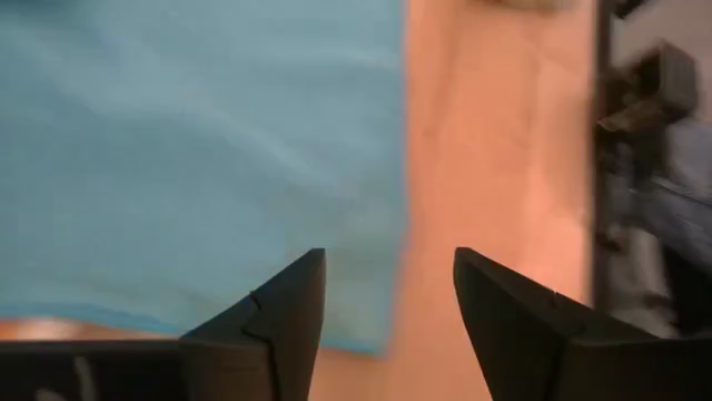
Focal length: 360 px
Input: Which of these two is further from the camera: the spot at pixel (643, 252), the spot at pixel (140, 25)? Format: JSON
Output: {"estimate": "spot at pixel (643, 252)"}
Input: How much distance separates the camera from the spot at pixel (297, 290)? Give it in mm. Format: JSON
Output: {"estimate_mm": 77}
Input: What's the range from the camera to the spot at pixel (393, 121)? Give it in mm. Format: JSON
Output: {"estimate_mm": 210}
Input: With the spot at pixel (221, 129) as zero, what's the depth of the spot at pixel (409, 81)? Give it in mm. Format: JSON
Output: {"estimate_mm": 38}
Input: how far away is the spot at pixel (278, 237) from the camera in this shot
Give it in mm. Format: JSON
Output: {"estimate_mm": 175}
